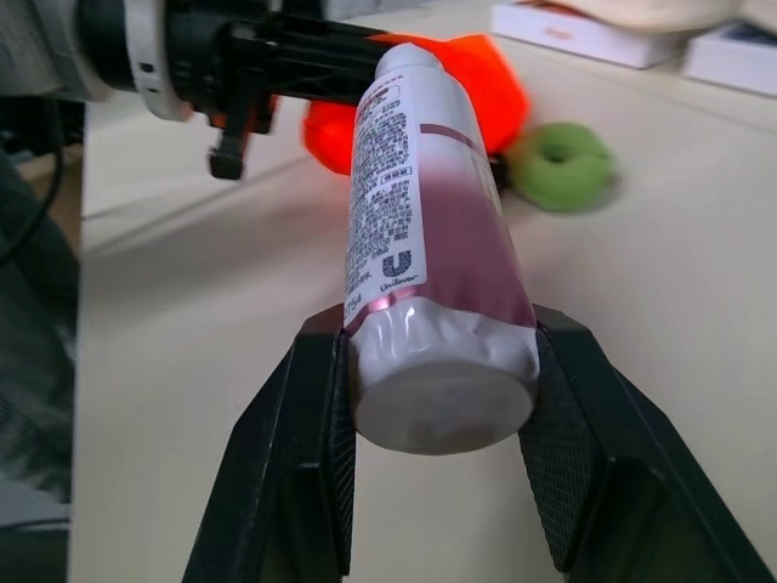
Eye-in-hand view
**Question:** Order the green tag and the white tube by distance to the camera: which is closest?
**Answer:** The white tube

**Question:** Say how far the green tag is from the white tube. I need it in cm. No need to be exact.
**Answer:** Approximately 19 cm

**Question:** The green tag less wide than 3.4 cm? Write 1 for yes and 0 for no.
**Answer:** 0

